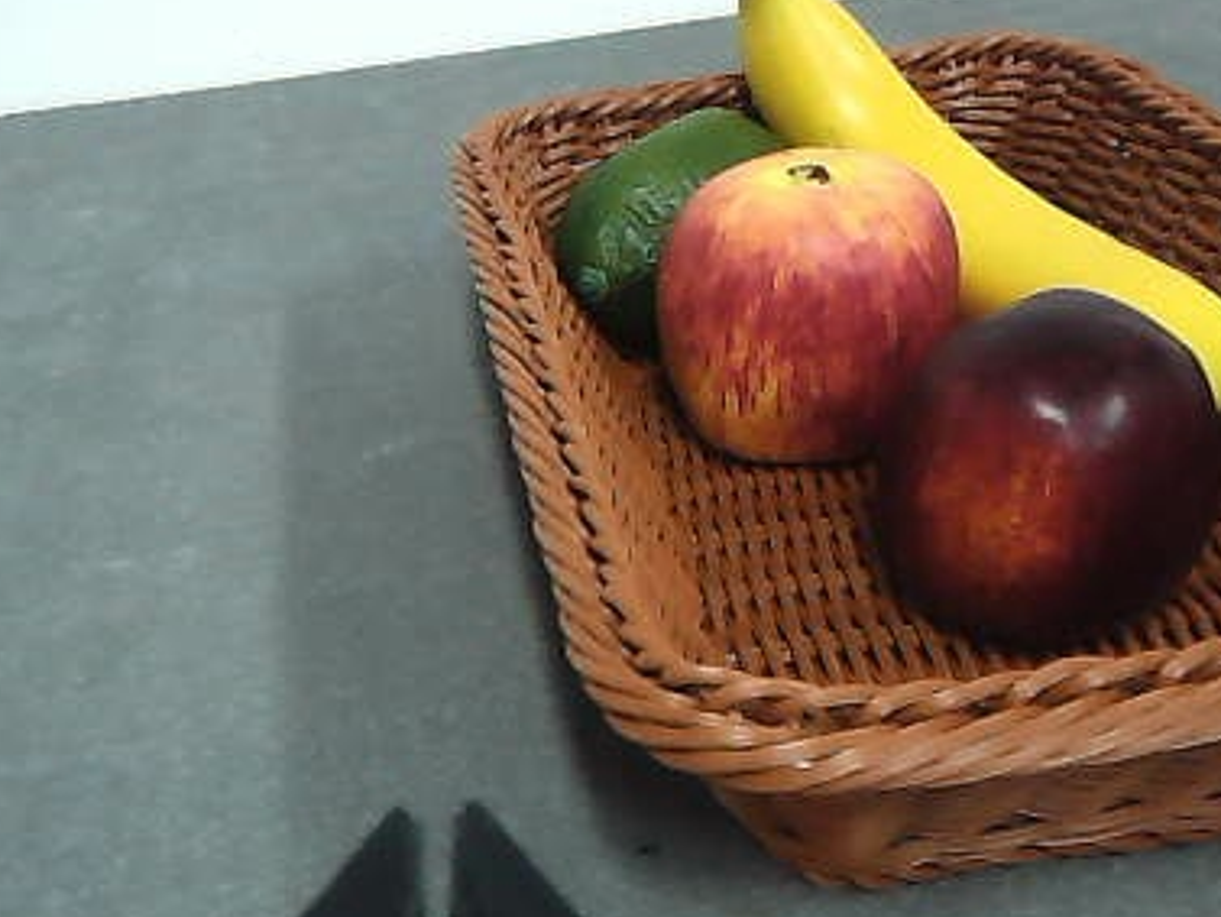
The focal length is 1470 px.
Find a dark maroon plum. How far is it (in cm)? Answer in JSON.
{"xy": [1047, 464], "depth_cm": 26.5}
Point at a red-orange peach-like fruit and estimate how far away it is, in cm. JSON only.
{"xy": [804, 302], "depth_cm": 32.1}
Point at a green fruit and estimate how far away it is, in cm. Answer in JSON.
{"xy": [649, 212], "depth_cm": 38.6}
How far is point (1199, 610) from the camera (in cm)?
30.0
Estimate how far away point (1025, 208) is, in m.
0.37
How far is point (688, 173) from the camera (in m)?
0.39
